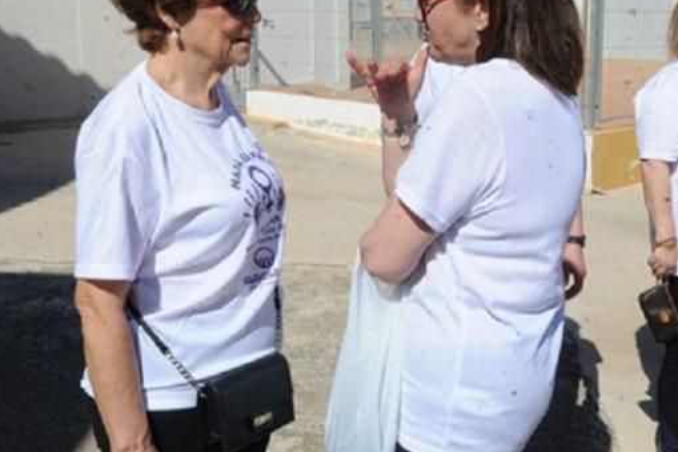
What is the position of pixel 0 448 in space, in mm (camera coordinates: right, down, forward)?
(-1259, 826, 3390)

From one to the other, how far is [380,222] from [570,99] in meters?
0.47

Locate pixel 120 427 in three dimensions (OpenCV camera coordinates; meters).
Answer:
(-0.40, 0.37, 1.63)

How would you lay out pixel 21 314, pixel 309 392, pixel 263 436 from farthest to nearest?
pixel 21 314, pixel 309 392, pixel 263 436

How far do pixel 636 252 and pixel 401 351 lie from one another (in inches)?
183

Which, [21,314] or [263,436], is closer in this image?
[263,436]

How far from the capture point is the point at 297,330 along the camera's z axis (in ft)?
14.8

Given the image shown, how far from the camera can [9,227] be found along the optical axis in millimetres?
6566

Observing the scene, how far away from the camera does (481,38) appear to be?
1564 mm

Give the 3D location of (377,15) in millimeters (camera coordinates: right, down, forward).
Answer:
(476, -2580, 10094)

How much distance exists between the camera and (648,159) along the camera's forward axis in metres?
2.76

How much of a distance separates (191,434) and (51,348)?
9.03ft

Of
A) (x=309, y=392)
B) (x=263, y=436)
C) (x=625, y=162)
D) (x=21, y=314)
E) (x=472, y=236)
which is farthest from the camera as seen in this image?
(x=625, y=162)

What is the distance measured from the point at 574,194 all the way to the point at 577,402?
90.6 inches

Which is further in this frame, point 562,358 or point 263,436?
point 562,358

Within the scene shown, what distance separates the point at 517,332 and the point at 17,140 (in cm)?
1009

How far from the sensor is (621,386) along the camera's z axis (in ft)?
12.6

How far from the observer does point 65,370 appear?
159 inches

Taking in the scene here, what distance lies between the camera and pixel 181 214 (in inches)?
64.0

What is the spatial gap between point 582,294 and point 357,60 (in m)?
3.48

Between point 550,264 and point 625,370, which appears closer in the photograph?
point 550,264

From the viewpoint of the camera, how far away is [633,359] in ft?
13.5

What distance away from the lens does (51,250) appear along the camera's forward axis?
19.6 feet
